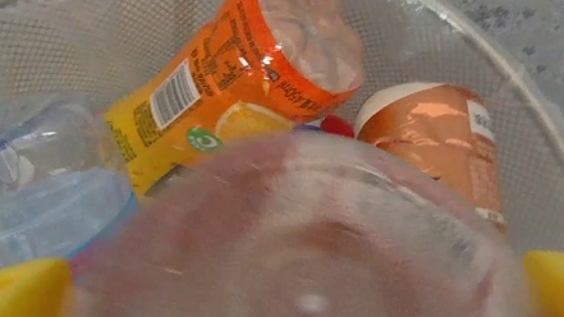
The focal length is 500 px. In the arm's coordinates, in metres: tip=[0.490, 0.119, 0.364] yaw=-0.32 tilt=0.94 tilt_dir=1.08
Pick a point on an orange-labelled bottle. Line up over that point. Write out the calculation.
Orange-labelled bottle: pixel (238, 83)
Going straight down, the gripper lands at: (296, 279)
Offset right in the picture ≈ -0.006 m
Offset up in the picture ≈ 0.077 m
Picture right, in the arm's axes = (cos(yaw), sin(yaw)) = (cos(-0.32), sin(-0.32)) = (0.949, -0.315)
Picture up, in the arm's axes = (-sin(yaw), cos(yaw)) = (0.315, 0.949)
Move = offset right × picture right + offset up × picture up = -0.006 × (0.949, -0.315) + 0.077 × (0.315, 0.949) = (0.019, 0.075) m
New position = tip + move = (0.490, 0.119) + (0.019, 0.075) = (0.509, 0.194) m
Length of the move = √(0.019² + 0.075²) = 0.077 m
Lined up before the move (within 0.02 m)? 0.077 ≥ 0.02, so no
